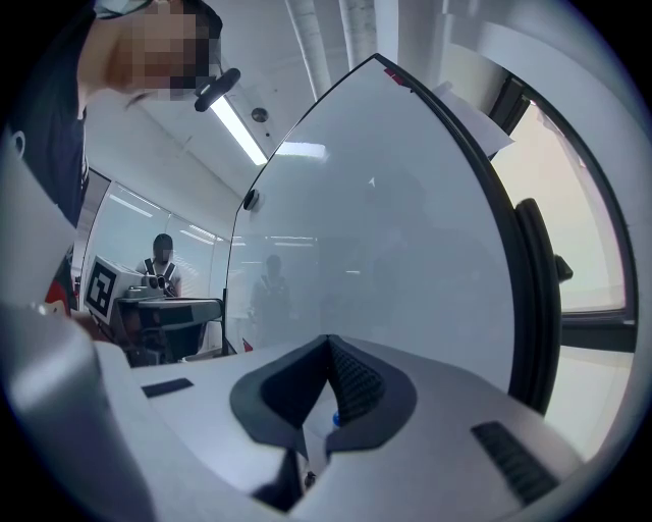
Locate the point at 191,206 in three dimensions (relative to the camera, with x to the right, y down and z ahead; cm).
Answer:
(-247.3, -96.8, 214.0)

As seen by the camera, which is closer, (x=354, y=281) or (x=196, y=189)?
(x=354, y=281)

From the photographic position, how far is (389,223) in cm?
17.1

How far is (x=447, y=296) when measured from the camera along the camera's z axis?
4.60 inches

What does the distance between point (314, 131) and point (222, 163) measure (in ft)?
9.978

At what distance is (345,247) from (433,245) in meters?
0.114

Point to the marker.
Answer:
[335, 417]

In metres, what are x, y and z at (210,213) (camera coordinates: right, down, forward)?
(-2.338, -0.923, 2.541)

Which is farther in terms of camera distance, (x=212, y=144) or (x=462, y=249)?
(x=212, y=144)

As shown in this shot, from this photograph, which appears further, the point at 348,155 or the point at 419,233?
the point at 348,155

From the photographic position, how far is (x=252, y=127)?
1698 millimetres

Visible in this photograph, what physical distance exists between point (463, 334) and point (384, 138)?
0.869 feet

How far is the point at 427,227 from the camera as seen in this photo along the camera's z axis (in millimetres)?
139

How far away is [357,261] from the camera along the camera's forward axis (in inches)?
7.81

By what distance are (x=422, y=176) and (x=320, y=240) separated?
0.579 feet

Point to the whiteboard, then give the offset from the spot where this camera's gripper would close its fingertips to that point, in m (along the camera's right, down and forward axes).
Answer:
(387,233), offset (0.076, -0.084, 0.065)

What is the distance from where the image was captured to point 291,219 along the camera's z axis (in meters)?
0.349

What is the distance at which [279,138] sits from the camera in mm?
1920

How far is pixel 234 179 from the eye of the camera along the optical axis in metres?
2.674
